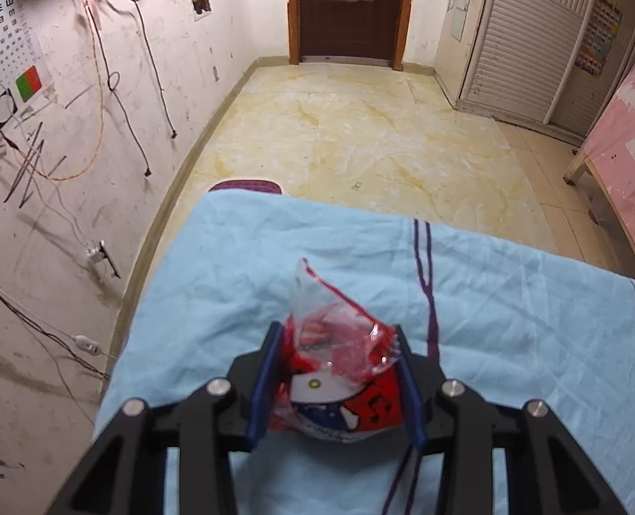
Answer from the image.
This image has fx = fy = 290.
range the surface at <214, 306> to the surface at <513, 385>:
152 mm
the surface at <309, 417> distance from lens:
85 mm
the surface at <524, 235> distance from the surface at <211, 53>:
1854 mm
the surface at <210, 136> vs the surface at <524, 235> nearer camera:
the surface at <524, 235>
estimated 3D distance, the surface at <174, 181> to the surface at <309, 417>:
1326 mm
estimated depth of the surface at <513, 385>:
110 mm
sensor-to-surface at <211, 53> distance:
1259 mm
